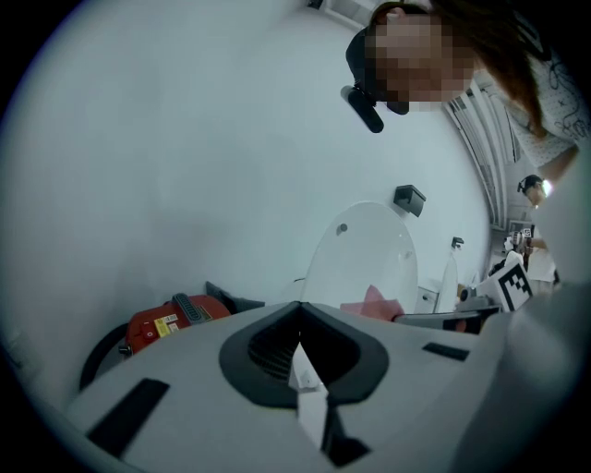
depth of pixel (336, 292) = 0.24 m
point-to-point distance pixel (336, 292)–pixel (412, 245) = 0.28 m
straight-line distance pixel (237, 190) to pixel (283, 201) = 0.18 m
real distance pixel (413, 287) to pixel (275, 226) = 0.52 m
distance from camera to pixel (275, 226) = 0.56 m
